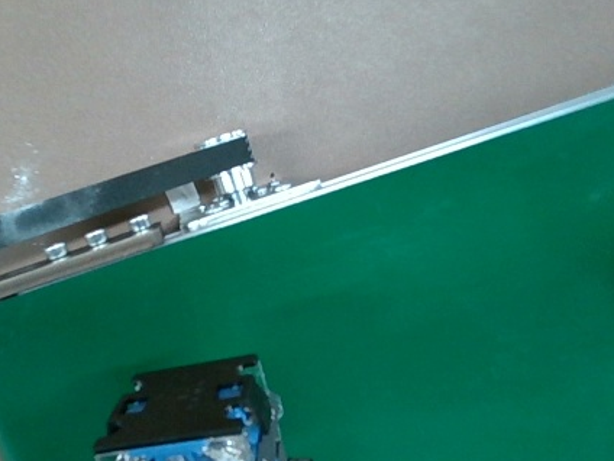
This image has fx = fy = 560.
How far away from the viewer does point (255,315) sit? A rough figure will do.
around 190mm

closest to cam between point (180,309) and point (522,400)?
point (180,309)

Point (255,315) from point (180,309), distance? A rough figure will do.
around 26mm

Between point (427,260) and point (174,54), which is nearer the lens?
point (427,260)

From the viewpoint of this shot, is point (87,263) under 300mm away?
yes

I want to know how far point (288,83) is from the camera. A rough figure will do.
around 252mm

